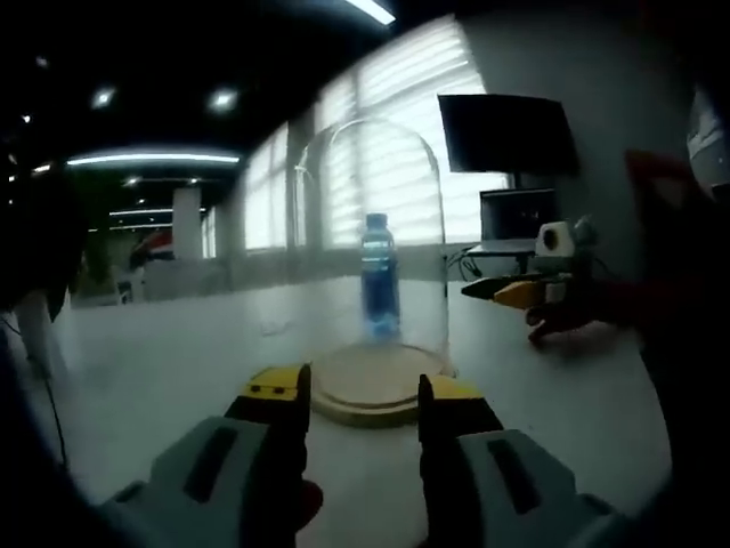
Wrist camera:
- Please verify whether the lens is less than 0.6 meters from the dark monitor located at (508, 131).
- No
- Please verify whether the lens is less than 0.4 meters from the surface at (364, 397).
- Yes
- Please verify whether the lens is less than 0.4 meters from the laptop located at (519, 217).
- No
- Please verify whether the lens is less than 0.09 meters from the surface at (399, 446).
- No
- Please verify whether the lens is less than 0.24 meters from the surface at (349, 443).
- Yes
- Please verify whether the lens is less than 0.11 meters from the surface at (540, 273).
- No
